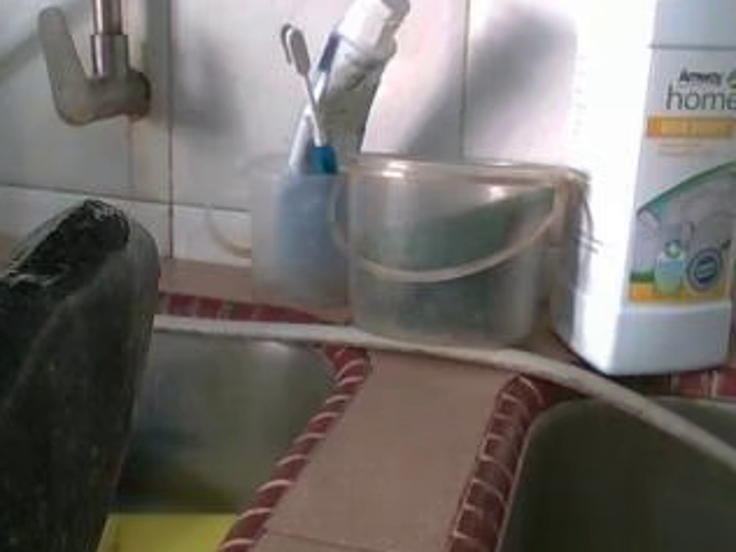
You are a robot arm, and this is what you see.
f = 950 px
Seen from the camera, the spot at (364, 201) lies at a depth of 47.0 cm.
As far as I can tell, the spot at (17, 387) is 6.8 cm from the camera.
The camera sees the spot at (632, 439) at a depth of 46.2 cm.
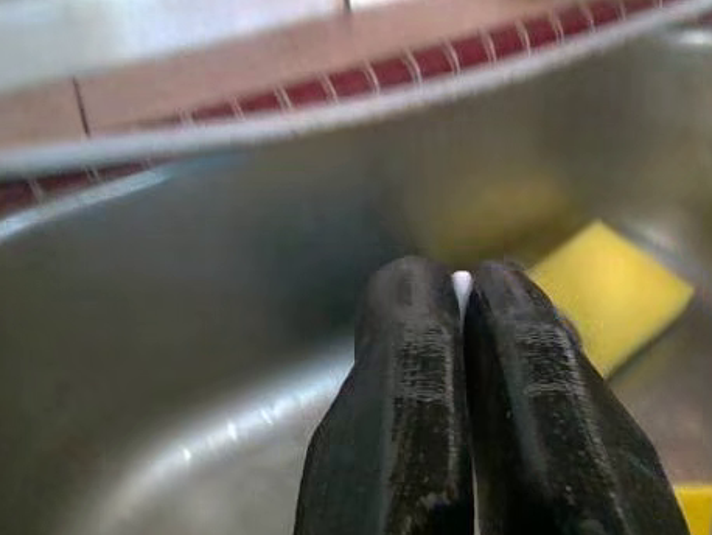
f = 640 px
Seen from the camera, the spot at (100, 198) lies at a depth of 22.4 cm.
As far as I can tell, the spot at (207, 120) is 24.0 cm from the camera.
The camera sees the spot at (359, 61) at a depth of 26.7 cm.
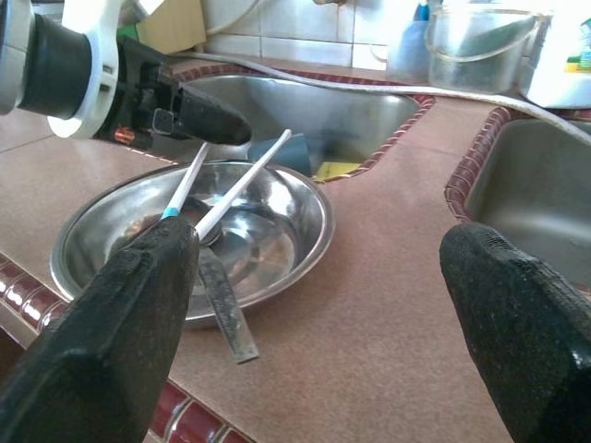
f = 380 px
Seen from the camera, the spot at (141, 412) lies at a depth of 6.7 cm.
As far as I can tell, the spot at (572, 109) is 41.6 cm from the camera.
The camera sees the spot at (260, 177) at a depth of 24.9 cm.
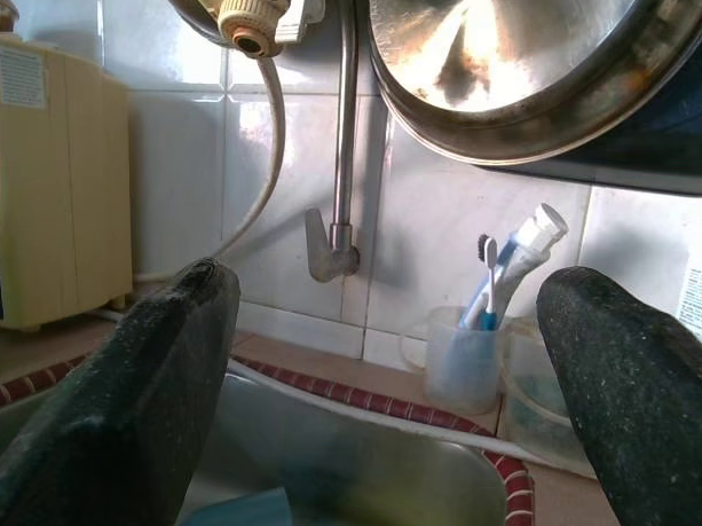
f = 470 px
Seen from the camera, the spot at (160, 225) lies at a depth of 56.9 cm.
As far as I can tell, the spot at (165, 295) is 7.6 cm from the camera.
The camera sees the spot at (523, 449) at a depth of 34.0 cm.
